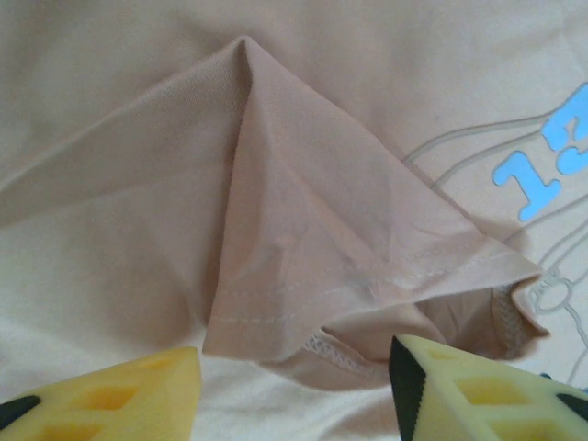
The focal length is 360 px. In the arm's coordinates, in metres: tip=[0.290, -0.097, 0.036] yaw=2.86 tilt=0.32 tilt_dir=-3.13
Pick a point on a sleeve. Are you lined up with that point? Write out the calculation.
Sleeve: pixel (312, 239)
Where the gripper would land: (285, 336)
Error right in the picture ≈ 0.012 m
Error up in the picture ≈ 0.024 m
Picture right, in the arm's axes = (cos(yaw), sin(yaw)) = (cos(2.86), sin(2.86)) = (-0.961, 0.278)
Picture up, in the arm's axes = (-sin(yaw), cos(yaw)) = (-0.278, -0.961)
Move = error right × picture right + error up × picture up = 0.012 × (-0.961, 0.278) + 0.024 × (-0.278, -0.961) = (-0.018, -0.020) m
New position = tip + move = (0.290, -0.097) + (-0.018, -0.020) = (0.272, -0.117) m
Distance to move = √((-0.018)² + (-0.020)²) = 0.027 m
Lined up (within 0.02 m)? 0.027 ≥ 0.02, so no
